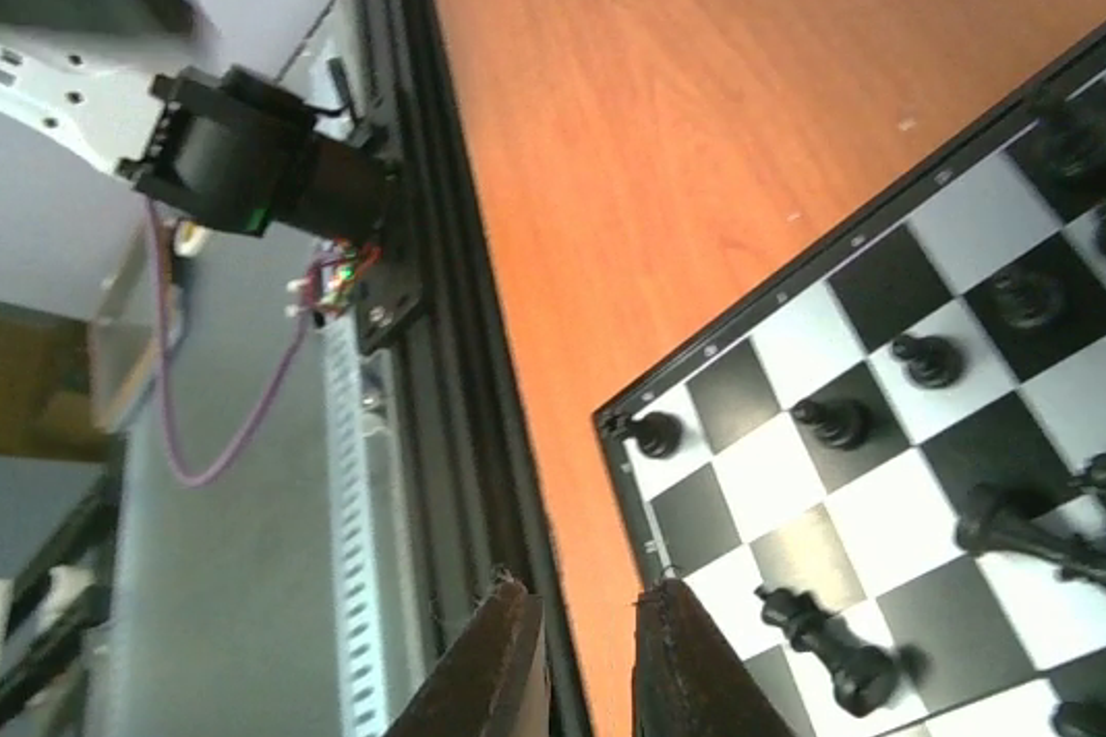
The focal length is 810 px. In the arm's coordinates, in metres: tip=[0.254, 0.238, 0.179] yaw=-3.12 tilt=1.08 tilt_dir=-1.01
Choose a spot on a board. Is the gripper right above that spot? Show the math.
Board: pixel (750, 508)
Going straight down, the gripper lands at: (1026, 662)
Offset right in the picture ≈ -0.075 m
Offset up in the picture ≈ 0.048 m
Picture right, in the arm's axes = (cos(yaw), sin(yaw)) = (cos(-3.12), sin(-3.12)) = (-1.000, -0.022)
Picture up, in the arm's axes = (-sin(yaw), cos(yaw)) = (0.022, -1.000)
Move = offset right × picture right + offset up × picture up = -0.075 × (-1.000, -0.022) + 0.048 × (0.022, -1.000) = (0.076, -0.046) m
New position = tip + move = (0.254, 0.238) + (0.076, -0.046) = (0.330, 0.192) m
Length of the move = √(0.076² + (-0.046)²) = 0.089 m
Lined up (within 0.02 m)? 0.089 ≥ 0.02, so no
